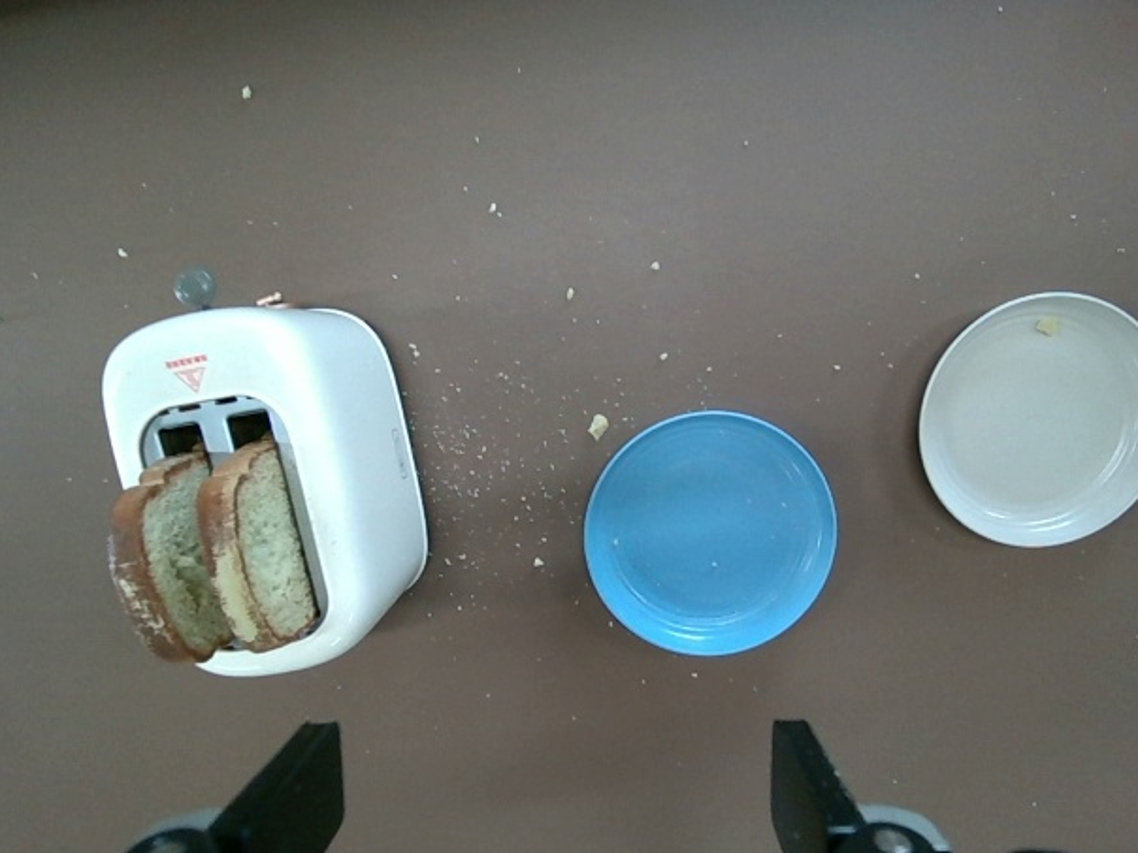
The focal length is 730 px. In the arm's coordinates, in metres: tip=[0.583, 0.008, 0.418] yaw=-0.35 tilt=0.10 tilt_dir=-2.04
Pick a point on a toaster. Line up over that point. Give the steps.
Toaster: at (219, 377)
Spot straight below the gripper: (598, 438)
Error right in the picture: about -0.212 m
Error up in the picture: about 0.065 m
Picture right, in the arm's axes = (cos(yaw), sin(yaw)) = (cos(-0.35), sin(-0.35)) = (0.939, -0.343)
Picture up, in the arm's axes = (-sin(yaw), cos(yaw)) = (0.343, 0.939)
Move = error right * picture right + error up * picture up = -0.212 * (0.939, -0.343) + 0.065 * (0.343, 0.939) = (-0.177, 0.134) m
New position = tip + move = (0.583, 0.008) + (-0.177, 0.134) = (0.406, 0.142) m
Distance to move = sqrt((-0.177)^2 + 0.134^2) = 0.222 m
Lined up before the move (within 0.02 m)? 0.222 >= 0.02, so no
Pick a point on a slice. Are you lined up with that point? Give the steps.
Slice: at (157, 565)
Spot straight below the gripper: (598, 438)
Error right in the picture: about -0.222 m
Error up in the picture: about -0.026 m
Picture right, in the arm's axes = (cos(yaw), sin(yaw)) = (cos(-0.35), sin(-0.35)) = (0.939, -0.343)
Picture up, in the arm's axes = (-sin(yaw), cos(yaw)) = (0.343, 0.939)
Move = error right * picture right + error up * picture up = -0.222 * (0.939, -0.343) + (-0.026) * (0.343, 0.939) = (-0.217, 0.052) m
New position = tip + move = (0.583, 0.008) + (-0.217, 0.052) = (0.366, 0.060) m
Distance to move = sqrt((-0.217)^2 + 0.052^2) = 0.223 m
Lined up (within 0.02 m)? 0.223 >= 0.02, so no
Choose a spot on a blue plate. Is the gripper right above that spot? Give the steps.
Blue plate: at (709, 535)
Spot straight below the gripper: (598, 438)
Error right in the picture: about 0.088 m
Error up in the picture: about -0.081 m
Picture right, in the arm's axes = (cos(yaw), sin(yaw)) = (cos(-0.35), sin(-0.35)) = (0.939, -0.343)
Picture up, in the arm's axes = (-sin(yaw), cos(yaw)) = (0.343, 0.939)
Move = error right * picture right + error up * picture up = 0.088 * (0.939, -0.343) + (-0.081) * (0.343, 0.939) = (0.055, -0.106) m
New position = tip + move = (0.583, 0.008) + (0.055, -0.106) = (0.638, -0.098) m
Distance to move = sqrt(0.055^2 + (-0.106)^2) = 0.119 m
Lined up (within 0.02 m)? 0.119 >= 0.02, so no
